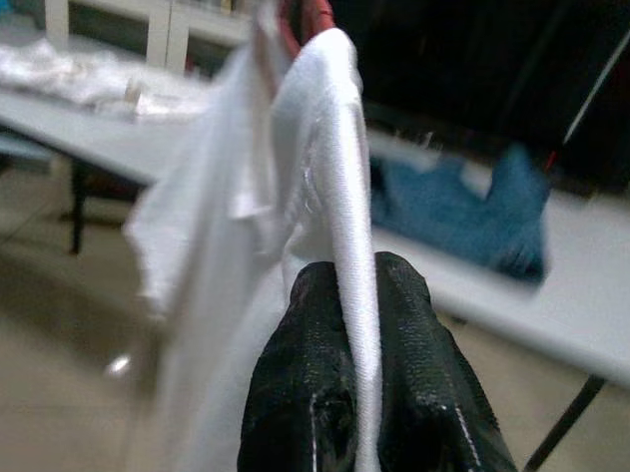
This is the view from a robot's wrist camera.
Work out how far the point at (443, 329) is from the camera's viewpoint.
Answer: 6.5 centimetres
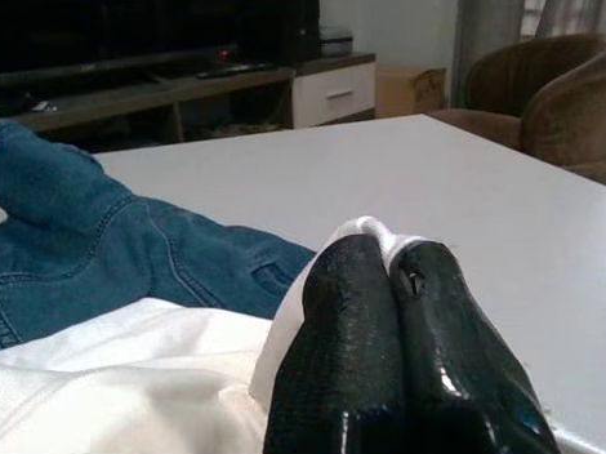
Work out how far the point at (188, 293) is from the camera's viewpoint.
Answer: 31.9 centimetres
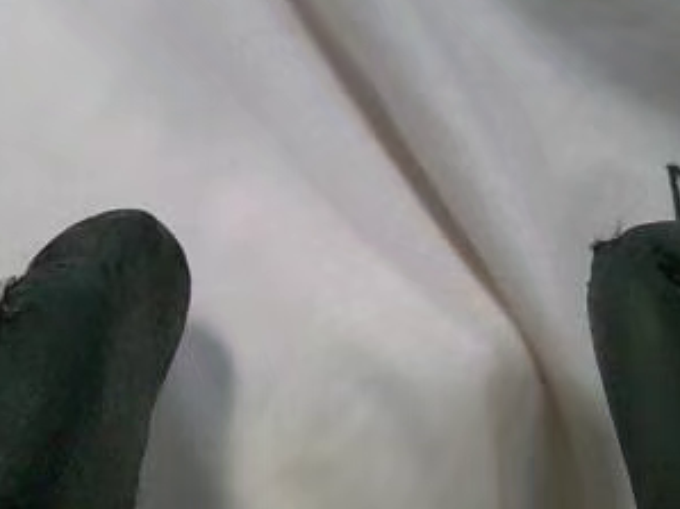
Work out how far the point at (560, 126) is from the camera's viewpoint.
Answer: 13.8 centimetres
